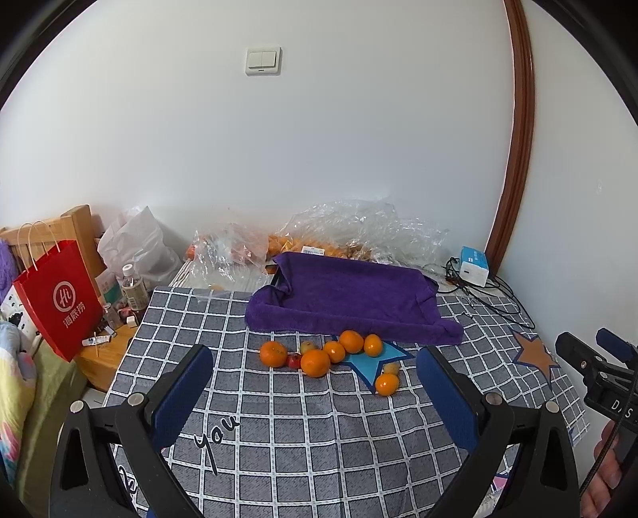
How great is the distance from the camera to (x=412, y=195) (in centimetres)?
64.1

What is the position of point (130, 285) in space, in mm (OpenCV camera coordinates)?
(-436, 20, 460)

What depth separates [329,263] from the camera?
56.8cm

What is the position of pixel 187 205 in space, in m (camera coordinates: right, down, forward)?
(-0.378, -0.211, 0.633)

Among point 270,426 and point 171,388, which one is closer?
point 171,388

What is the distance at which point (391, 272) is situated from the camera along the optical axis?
56.1 cm

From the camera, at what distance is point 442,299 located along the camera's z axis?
0.521 meters

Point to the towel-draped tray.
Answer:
(351, 299)

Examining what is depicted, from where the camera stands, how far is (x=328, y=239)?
63.4 cm

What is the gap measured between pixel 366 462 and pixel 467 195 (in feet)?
2.480

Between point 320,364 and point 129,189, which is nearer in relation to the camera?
point 320,364

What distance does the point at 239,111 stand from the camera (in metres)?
0.508

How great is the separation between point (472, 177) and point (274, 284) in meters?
0.669

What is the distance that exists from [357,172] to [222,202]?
382mm

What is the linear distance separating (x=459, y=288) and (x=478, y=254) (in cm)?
17.3

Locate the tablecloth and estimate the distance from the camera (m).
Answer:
[279, 430], 0.256 m

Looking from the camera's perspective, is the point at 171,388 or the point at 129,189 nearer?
the point at 171,388

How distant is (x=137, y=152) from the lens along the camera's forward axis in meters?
0.527

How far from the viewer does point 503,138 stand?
523 mm
